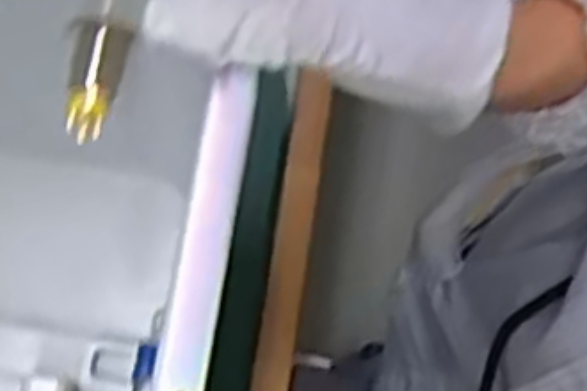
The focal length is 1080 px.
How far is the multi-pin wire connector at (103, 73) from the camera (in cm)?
36.1
